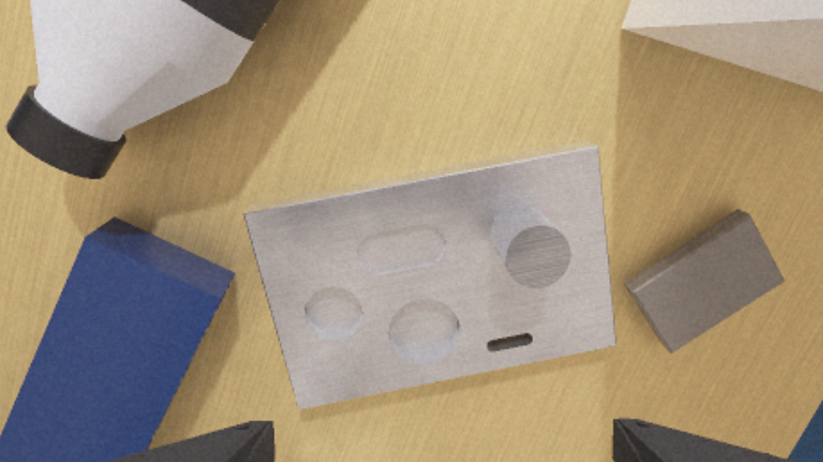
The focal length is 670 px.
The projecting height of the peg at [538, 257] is 30 mm.
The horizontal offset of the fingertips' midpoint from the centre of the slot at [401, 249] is 14 mm.
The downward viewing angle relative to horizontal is 74°.
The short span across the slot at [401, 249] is 16 mm.
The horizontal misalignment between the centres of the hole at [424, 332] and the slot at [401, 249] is 35 mm.
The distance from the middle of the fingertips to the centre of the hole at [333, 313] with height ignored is 32 mm.
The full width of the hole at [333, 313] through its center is 22 mm.
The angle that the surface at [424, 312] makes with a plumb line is 90°.
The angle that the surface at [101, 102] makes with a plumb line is 52°.
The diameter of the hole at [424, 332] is 28 mm.
